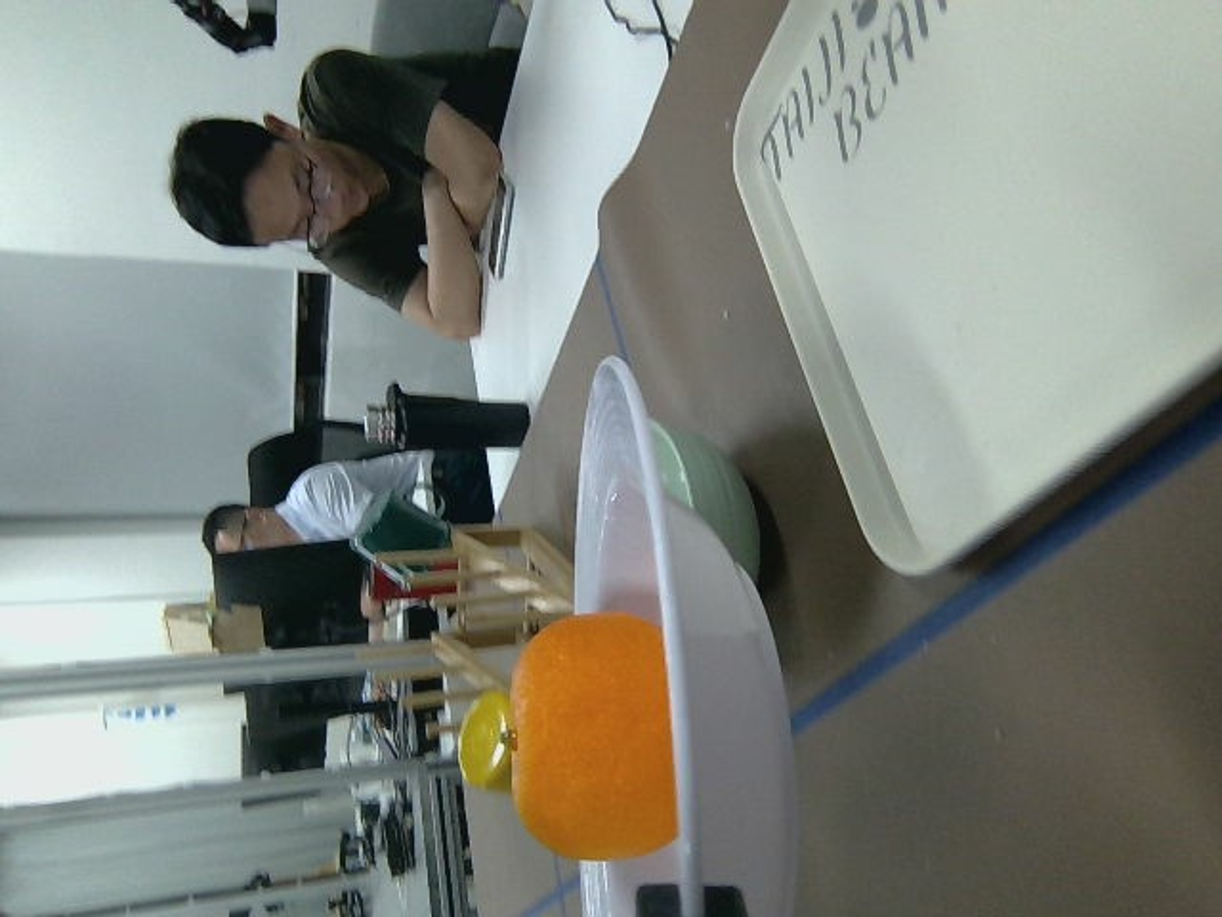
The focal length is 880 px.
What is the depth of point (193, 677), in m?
1.159
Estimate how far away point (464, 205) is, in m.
1.443
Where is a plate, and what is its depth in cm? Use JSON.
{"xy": [722, 734], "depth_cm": 15.3}
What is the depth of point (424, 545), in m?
0.814
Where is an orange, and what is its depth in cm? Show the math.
Location: (592, 707)
Opposite edges: (581, 615), (598, 859)
Apparent size = √((598 - 581)² + (859 - 615)²) = 245 px
Real size ≈ 5.7 cm
Distance = focal length × real size / apparent size = 880 × 5.7 / 245 = 20.5 cm
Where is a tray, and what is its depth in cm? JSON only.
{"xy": [982, 190], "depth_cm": 32.4}
